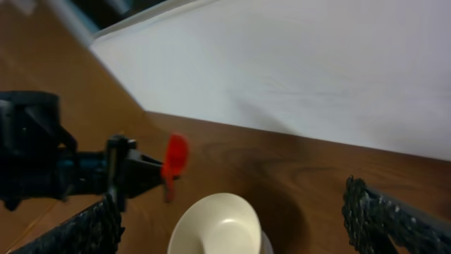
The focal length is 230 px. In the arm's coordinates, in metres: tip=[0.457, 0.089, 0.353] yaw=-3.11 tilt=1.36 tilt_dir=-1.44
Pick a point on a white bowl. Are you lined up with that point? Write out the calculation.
White bowl: at (216, 229)
Where the gripper would land if lowered straight down: below the picture
Error right in the picture ≈ -0.154 m
Error up in the picture ≈ 0.169 m
Picture right, in the arm's axes = (cos(yaw), sin(yaw)) = (cos(-3.11), sin(-3.11)) = (-1.000, -0.032)
Picture up, in the arm's axes = (-sin(yaw), cos(yaw)) = (0.032, -1.000)
Move = error right × picture right + error up × picture up = -0.154 × (-1.000, -0.032) + 0.169 × (0.032, -1.000) = (0.159, -0.164) m
Goal = tip + move = (0.457, 0.089) + (0.159, -0.164) = (0.616, -0.075) m
Distance to move = √(0.159² + (-0.164)²) = 0.228 m
Lined up (within 0.02 m)? 0.228 ≥ 0.02, so no
